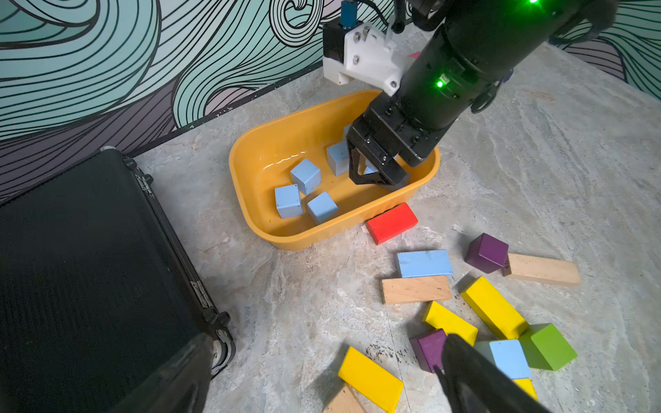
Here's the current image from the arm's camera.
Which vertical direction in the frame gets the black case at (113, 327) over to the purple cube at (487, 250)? up
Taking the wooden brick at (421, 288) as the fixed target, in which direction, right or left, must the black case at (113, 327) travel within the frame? right
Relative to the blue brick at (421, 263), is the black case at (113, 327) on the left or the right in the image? left
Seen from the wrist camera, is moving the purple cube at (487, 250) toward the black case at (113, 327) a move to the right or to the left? left
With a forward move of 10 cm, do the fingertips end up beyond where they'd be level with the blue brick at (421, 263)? no
